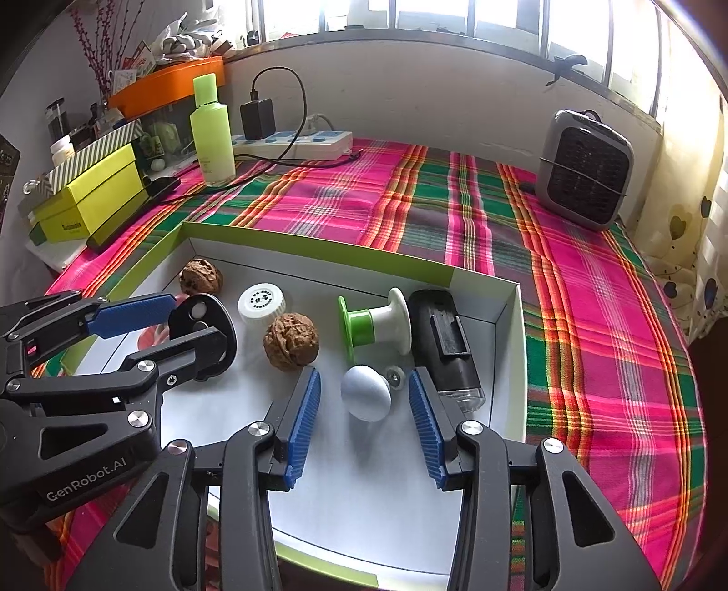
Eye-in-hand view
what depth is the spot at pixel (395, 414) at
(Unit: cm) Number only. 12.4
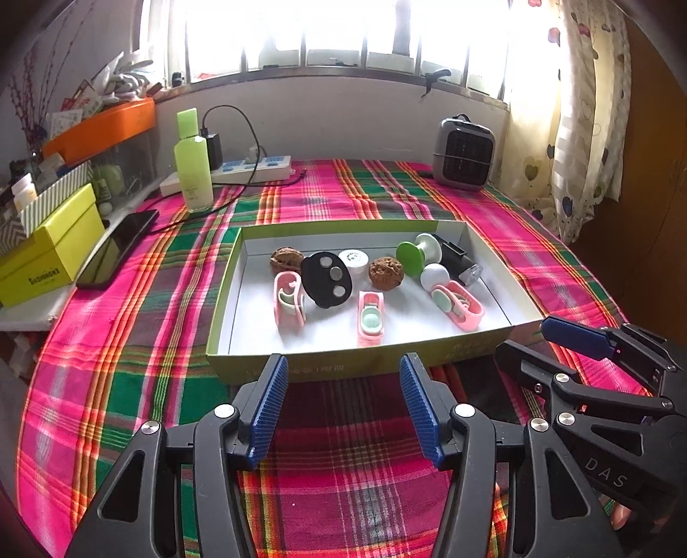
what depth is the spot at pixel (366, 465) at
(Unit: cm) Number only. 12.7
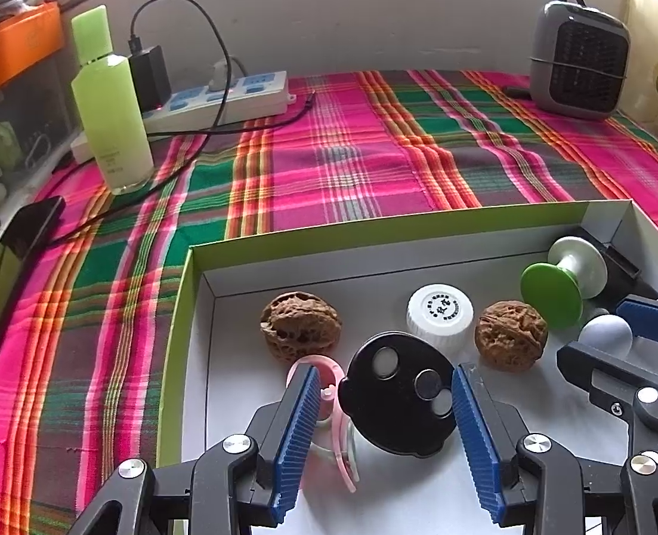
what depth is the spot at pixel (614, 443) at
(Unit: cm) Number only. 10.4
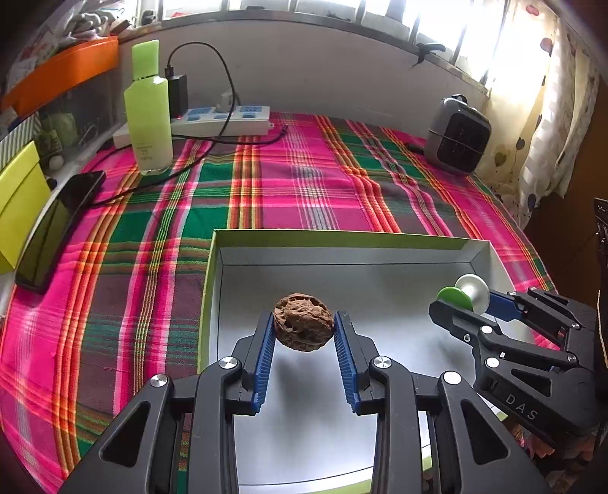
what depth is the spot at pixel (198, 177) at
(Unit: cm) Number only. 21.7
